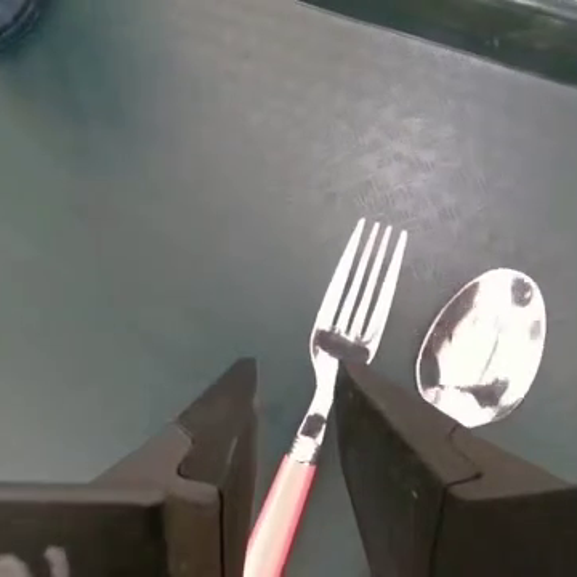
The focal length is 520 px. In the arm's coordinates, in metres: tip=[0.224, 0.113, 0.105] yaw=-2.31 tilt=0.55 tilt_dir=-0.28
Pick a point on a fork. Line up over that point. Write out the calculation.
Fork: at (347, 327)
Spot straight below the gripper: (341, 368)
Gap right in the image ≈ 0.002 m
Gap up in the image ≈ 0.017 m
Image right, in the arm's axes = (cos(yaw), sin(yaw)) = (cos(-2.31), sin(-2.31)) = (-0.674, -0.739)
Image up, in the arm's axes = (-sin(yaw), cos(yaw)) = (0.739, -0.674)
Move = gap right * image right + gap up * image up = 0.002 * (-0.674, -0.739) + 0.017 * (0.739, -0.674) = (0.011, -0.013) m
New position = tip + move = (0.224, 0.113) + (0.011, -0.013) = (0.235, 0.100) m
Length of the move = sqrt(0.011^2 + (-0.013)^2) = 0.017 m
Lined up already (within 0.02 m)? 0.017 < 0.02, so yes
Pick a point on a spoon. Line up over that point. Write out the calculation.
Spoon: at (483, 343)
Spot straight below the gripper: (341, 368)
Gap right in the image ≈ 0.056 m
Gap up in the image ≈ 0.010 m
Image right, in the arm's axes = (cos(yaw), sin(yaw)) = (cos(-2.31), sin(-2.31)) = (-0.674, -0.739)
Image up, in the arm's axes = (-sin(yaw), cos(yaw)) = (0.739, -0.674)
Move = gap right * image right + gap up * image up = 0.056 * (-0.674, -0.739) + 0.010 * (0.739, -0.674) = (-0.030, -0.048) m
New position = tip + move = (0.224, 0.113) + (-0.030, -0.048) = (0.194, 0.065) m
Length of the move = sqrt((-0.030)^2 + (-0.048)^2) = 0.057 m
Lined up already (within 0.02 m)? 0.057 >= 0.02, so no
